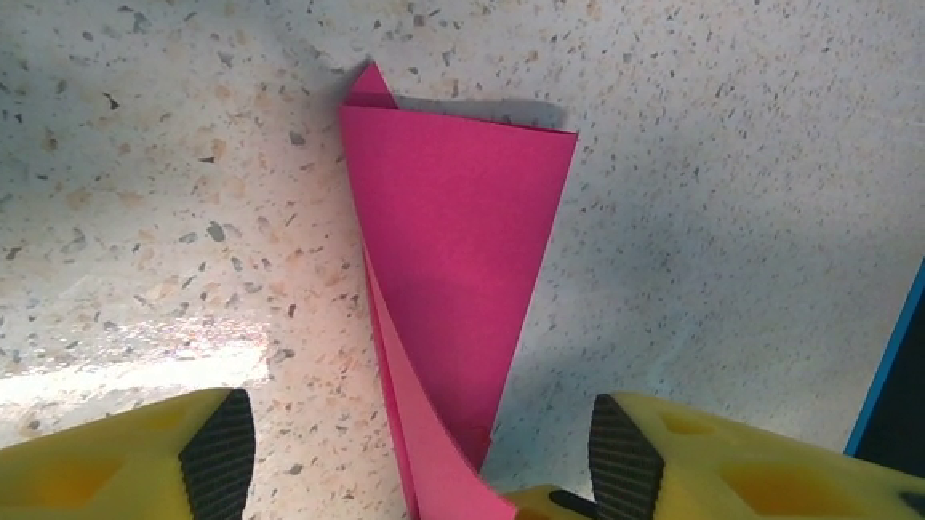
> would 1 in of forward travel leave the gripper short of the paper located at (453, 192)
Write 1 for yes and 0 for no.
1
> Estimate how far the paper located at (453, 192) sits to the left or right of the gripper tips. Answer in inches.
right by 0.3 in
